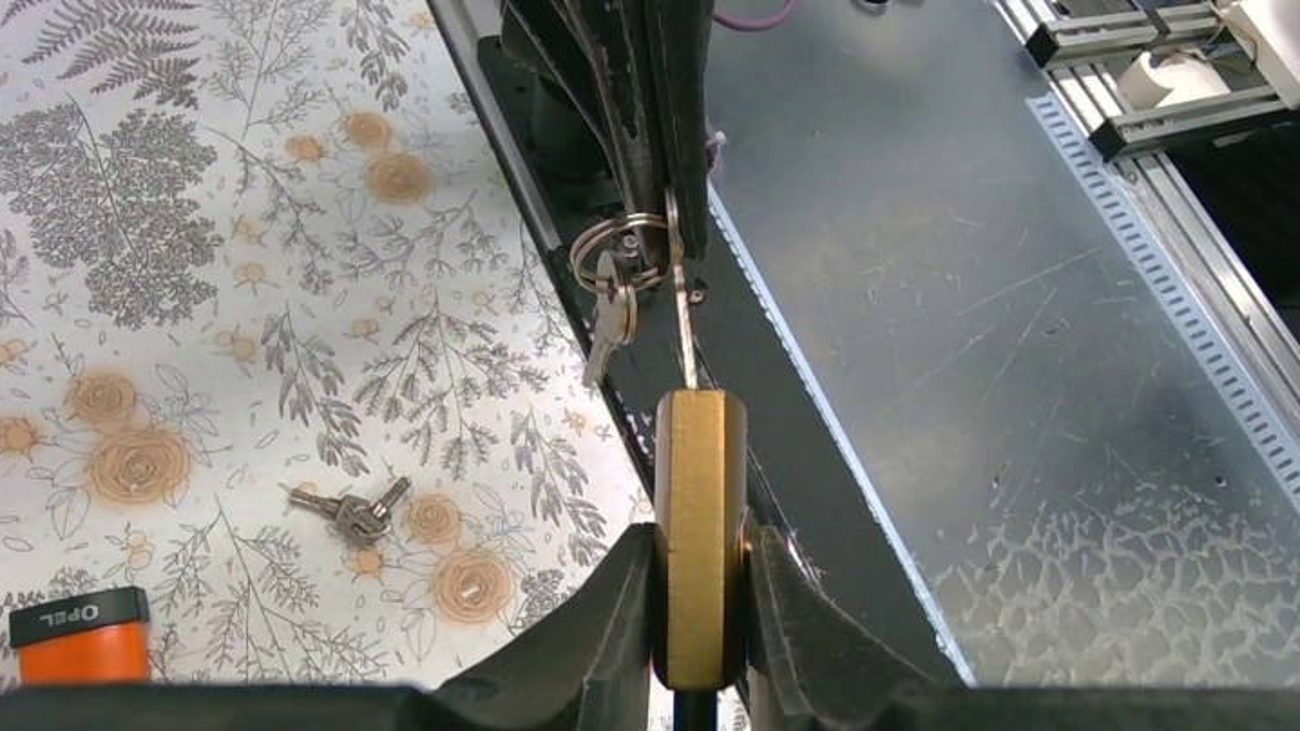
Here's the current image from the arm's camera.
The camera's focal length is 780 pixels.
Left/right direction to push the orange padlock at 80,634 to the brass padlock at 703,424: right.
Along the image's vertical axis, the orange padlock at 80,634 is displaced from the brass padlock at 703,424 in this direction: down.
Carrying the thin silver key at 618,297 to the orange padlock at 80,634 means a horizontal move to the left in the frame.
The brass padlock at 703,424 is the target; the vertical direction the thin silver key needs to travel in the image is down.
toward the orange padlock at 80,634, the camera-relative depth direction for the thin silver key: farther
In terms of distance from the viewer, the brass padlock at 703,424 is, compared with the orange padlock at 80,634, closer.
